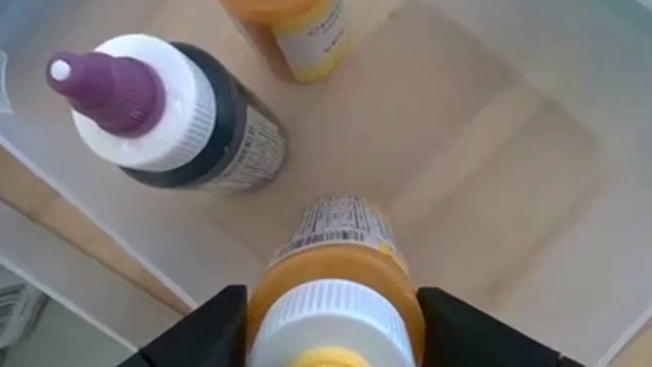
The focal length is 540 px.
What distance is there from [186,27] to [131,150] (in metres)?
0.11

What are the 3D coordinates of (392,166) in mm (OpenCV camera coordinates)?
(23, -6, 198)

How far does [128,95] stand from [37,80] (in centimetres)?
10.0

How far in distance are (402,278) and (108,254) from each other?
14.5 centimetres

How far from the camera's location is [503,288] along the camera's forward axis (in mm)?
193

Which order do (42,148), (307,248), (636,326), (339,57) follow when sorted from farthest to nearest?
(339,57)
(42,148)
(636,326)
(307,248)

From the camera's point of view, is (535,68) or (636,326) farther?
(535,68)

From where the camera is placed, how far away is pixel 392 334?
3.13 inches

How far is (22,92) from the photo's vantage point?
164 mm

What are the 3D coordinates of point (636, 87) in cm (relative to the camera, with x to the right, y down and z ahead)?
(10.5, -3.2, 19.3)

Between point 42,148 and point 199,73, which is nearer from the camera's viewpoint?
point 199,73

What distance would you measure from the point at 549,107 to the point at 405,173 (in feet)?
0.18

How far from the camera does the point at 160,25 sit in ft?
0.67

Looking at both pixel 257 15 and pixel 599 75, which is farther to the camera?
pixel 599 75

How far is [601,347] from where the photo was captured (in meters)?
0.13

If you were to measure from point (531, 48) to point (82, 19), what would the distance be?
0.544ft

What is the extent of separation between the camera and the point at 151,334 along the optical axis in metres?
0.16

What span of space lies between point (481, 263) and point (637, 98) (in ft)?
0.25

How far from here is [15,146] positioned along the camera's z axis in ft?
0.46

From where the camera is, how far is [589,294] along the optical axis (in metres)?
0.19

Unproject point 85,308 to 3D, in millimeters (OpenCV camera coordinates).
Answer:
(-70, 36, 148)

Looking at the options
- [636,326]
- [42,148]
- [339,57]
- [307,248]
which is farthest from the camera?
[339,57]

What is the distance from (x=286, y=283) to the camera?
0.321ft
